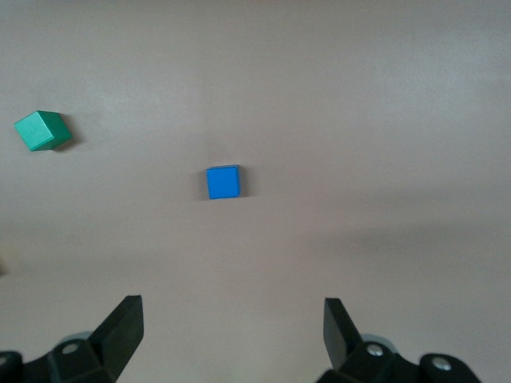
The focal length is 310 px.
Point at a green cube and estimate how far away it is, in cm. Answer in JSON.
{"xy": [42, 131], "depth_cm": 48.4}
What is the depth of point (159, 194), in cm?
55.7
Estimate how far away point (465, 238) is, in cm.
56.4
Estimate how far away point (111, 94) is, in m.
0.527
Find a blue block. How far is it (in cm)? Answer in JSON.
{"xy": [223, 182], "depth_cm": 49.9}
